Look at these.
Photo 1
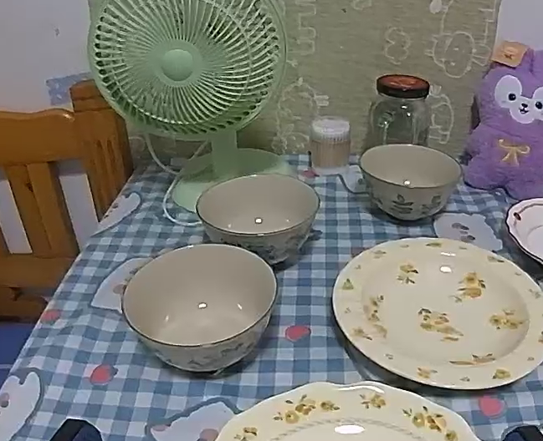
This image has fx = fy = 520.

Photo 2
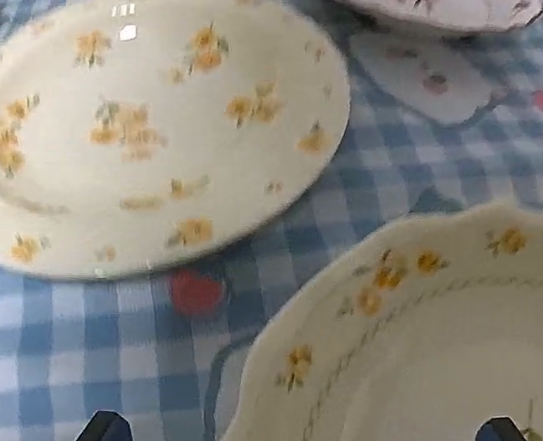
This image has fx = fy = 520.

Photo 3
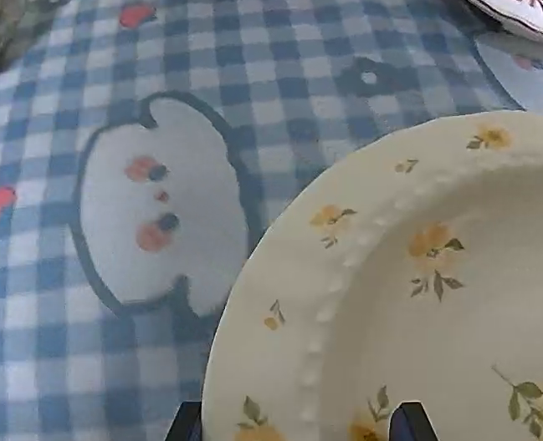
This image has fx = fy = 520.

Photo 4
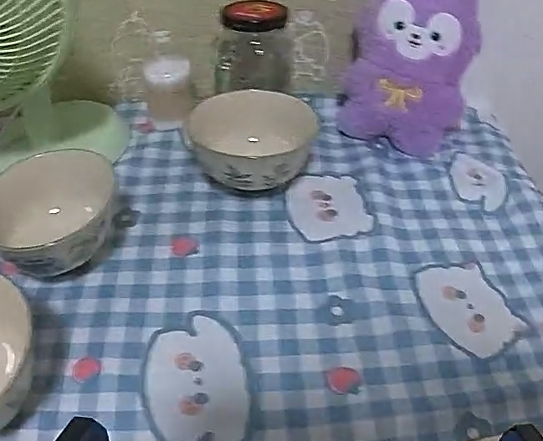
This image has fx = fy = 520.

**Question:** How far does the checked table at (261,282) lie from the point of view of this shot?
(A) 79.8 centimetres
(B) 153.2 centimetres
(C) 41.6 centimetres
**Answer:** C

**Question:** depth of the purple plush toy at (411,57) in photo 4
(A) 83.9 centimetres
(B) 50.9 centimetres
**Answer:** B

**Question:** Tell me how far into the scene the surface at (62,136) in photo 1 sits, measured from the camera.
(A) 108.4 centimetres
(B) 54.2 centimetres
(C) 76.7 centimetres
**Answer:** C

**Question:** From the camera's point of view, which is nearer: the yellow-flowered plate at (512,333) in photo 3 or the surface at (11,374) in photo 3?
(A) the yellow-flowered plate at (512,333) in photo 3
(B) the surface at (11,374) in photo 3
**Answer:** A

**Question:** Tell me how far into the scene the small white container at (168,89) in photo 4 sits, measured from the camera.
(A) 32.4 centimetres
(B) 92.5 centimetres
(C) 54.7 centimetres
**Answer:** C

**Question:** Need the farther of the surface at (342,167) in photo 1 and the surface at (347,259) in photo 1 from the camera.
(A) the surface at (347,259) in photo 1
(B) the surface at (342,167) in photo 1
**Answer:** B

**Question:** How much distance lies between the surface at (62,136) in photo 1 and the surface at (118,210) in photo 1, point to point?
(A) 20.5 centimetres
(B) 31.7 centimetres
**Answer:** A

